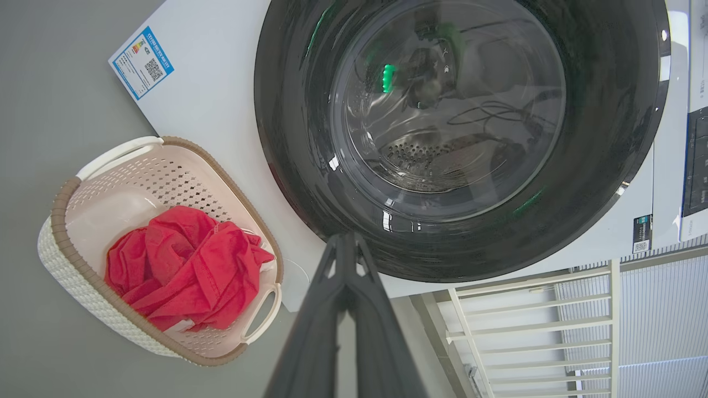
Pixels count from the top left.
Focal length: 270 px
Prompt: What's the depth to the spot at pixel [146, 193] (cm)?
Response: approx. 41.4 centimetres

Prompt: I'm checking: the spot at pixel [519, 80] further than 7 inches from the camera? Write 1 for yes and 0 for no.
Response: 1

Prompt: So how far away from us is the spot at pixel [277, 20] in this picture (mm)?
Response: approx. 296 millimetres

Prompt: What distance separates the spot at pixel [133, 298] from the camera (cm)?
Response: approx. 32.2 centimetres

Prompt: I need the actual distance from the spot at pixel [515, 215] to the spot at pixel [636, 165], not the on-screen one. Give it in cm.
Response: approx. 13.2 centimetres

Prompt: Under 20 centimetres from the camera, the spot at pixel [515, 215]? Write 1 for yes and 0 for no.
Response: 0

